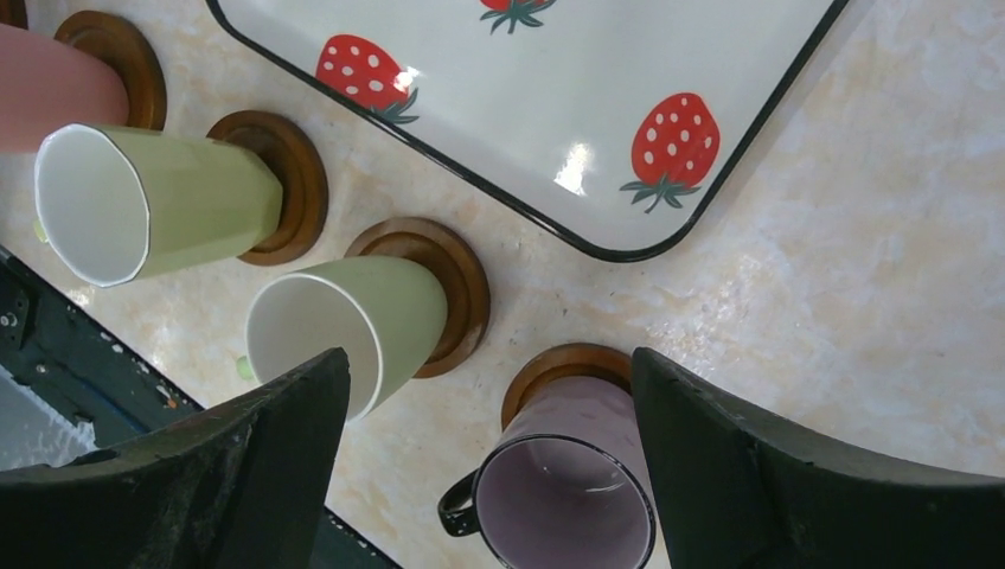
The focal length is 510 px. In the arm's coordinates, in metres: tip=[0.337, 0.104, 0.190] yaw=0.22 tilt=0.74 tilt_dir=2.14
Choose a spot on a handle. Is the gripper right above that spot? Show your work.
Handle: pixel (459, 518)
Going straight down, the gripper lands at: (578, 272)
Gap right in the picture ≈ -0.048 m
Gap up in the picture ≈ -0.128 m
Picture right, in the arm's axes = (cos(yaw), sin(yaw)) = (cos(0.22), sin(0.22)) = (0.976, 0.218)
Picture up, in the arm's axes = (-sin(yaw), cos(yaw)) = (-0.218, 0.976)
Move = gap right × picture right + gap up × picture up = -0.048 × (0.976, 0.218) + (-0.128) × (-0.218, 0.976) = (-0.019, -0.135) m
Goal = tip + move = (0.337, 0.104) + (-0.019, -0.135) = (0.318, -0.031) m
Length of the move = √((-0.019)² + (-0.135)²) = 0.136 m
Lined up (within 0.02 m)? 0.136 ≥ 0.02, so no
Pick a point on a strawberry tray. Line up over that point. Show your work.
Strawberry tray: pixel (588, 103)
Going straight down, the gripper lands at: (578, 272)
Gap right in the picture ≈ 0.003 m
Gap up in the picture ≈ 0.098 m
Picture right, in the arm's axes = (cos(yaw), sin(yaw)) = (cos(0.22), sin(0.22)) = (0.976, 0.218)
Picture up, in the arm's axes = (-sin(yaw), cos(yaw)) = (-0.218, 0.976)
Move = gap right × picture right + gap up × picture up = 0.003 × (0.976, 0.218) + 0.098 × (-0.218, 0.976) = (-0.018, 0.096) m
Goal = tip + move = (0.337, 0.104) + (-0.018, 0.096) = (0.319, 0.200) m
Length of the move = √((-0.018)² + 0.096²) = 0.098 m
Lined up already (within 0.02 m)? 0.098 ≥ 0.02, so no
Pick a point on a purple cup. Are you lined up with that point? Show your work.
Purple cup: pixel (556, 491)
Going straight down, the gripper lands at: (578, 272)
Gap right in the picture ≈ -0.005 m
Gap up in the picture ≈ -0.137 m
Picture right, in the arm's axes = (cos(yaw), sin(yaw)) = (cos(0.22), sin(0.22)) = (0.976, 0.218)
Picture up, in the arm's axes = (-sin(yaw), cos(yaw)) = (-0.218, 0.976)
Move = gap right × picture right + gap up × picture up = -0.005 × (0.976, 0.218) + (-0.137) × (-0.218, 0.976) = (0.025, -0.135) m
Goal = tip + move = (0.337, 0.104) + (0.025, -0.135) = (0.362, -0.031) m
Length of the move = √(0.025² + (-0.135)²) = 0.137 m
Lined up (within 0.02 m)? 0.137 ≥ 0.02, so no
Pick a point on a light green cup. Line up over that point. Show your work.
Light green cup: pixel (158, 204)
Going straight down, the gripper lands at: (578, 272)
Gap right in the picture ≈ -0.195 m
Gap up in the picture ≈ 0.040 m
Picture right, in the arm's axes = (cos(yaw), sin(yaw)) = (cos(0.22), sin(0.22)) = (0.976, 0.218)
Picture up, in the arm's axes = (-sin(yaw), cos(yaw)) = (-0.218, 0.976)
Move = gap right × picture right + gap up × picture up = -0.195 × (0.976, 0.218) + 0.040 × (-0.218, 0.976) = (-0.199, -0.003) m
Goal = tip + move = (0.337, 0.104) + (-0.199, -0.003) = (0.138, 0.101) m
Length of the move = √((-0.199)² + (-0.003)²) = 0.199 m
Lined up already (within 0.02 m)? 0.199 ≥ 0.02, so no
